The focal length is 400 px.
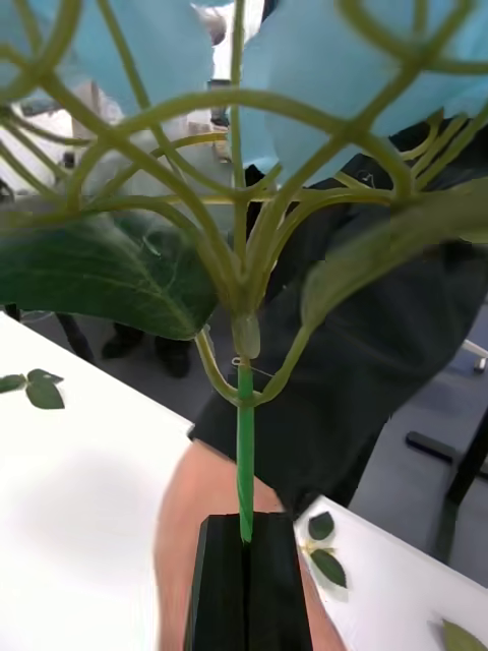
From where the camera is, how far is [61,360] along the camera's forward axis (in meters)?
0.700

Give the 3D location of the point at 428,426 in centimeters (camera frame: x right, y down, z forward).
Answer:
(80.4, 42.3, 168.4)

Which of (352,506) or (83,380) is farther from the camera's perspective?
(352,506)

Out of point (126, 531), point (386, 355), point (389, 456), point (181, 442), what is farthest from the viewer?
point (389, 456)

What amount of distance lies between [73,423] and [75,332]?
0.670 meters

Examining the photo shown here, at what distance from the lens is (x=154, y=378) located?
1.841 meters

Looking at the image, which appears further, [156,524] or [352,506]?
[352,506]

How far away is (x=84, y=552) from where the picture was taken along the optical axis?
0.419 m

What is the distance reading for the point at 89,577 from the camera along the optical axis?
398 mm

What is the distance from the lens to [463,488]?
1300 millimetres

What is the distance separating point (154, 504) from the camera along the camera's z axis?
1.552 feet

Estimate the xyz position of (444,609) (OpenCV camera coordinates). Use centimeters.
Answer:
(20.3, 27.9, 39.0)

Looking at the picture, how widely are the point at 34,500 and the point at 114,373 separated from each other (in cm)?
142.9

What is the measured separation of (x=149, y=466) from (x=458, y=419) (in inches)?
64.33

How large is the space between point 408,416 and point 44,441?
61.97 inches

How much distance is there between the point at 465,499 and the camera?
1.384m

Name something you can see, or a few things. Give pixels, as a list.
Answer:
- blue flower (305, 91)

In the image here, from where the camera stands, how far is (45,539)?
0.428 metres
